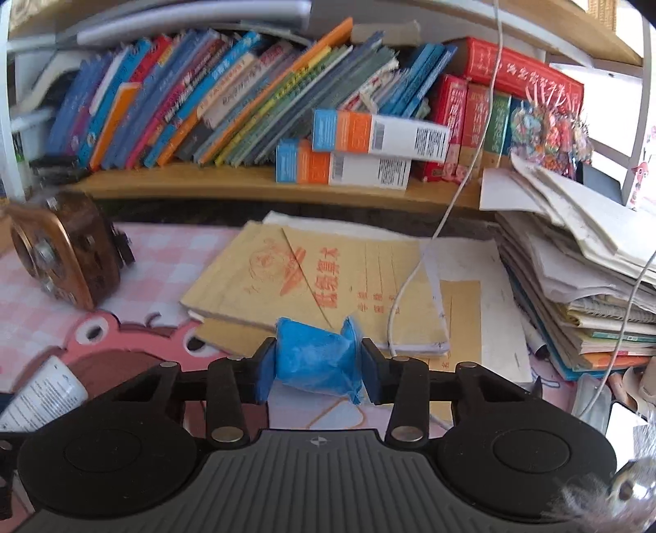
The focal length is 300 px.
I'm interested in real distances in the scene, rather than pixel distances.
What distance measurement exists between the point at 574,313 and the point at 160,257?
0.345 m

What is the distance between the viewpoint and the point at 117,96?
29.8cm

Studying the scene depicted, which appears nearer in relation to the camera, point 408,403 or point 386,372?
point 408,403

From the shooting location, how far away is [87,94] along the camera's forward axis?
0.300 meters

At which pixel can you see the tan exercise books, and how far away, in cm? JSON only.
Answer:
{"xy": [312, 283], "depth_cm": 22.9}

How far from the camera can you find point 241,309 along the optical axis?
0.670ft

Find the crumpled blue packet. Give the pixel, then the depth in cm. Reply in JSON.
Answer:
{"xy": [316, 357], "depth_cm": 13.0}

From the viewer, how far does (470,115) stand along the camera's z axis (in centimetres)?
32.1

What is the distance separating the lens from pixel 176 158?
382 millimetres

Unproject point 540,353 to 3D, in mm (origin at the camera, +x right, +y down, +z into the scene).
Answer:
(170, 62, 181)

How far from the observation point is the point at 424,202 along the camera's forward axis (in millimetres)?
306

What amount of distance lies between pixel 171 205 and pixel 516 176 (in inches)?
15.96

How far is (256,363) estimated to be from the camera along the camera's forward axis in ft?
0.321

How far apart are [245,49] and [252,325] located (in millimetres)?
307

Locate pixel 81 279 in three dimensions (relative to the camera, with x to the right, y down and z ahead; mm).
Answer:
(-169, 5, 173)

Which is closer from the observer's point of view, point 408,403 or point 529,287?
point 408,403

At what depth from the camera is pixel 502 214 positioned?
0.832 feet

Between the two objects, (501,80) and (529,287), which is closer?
(529,287)

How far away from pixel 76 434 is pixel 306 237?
0.812 feet
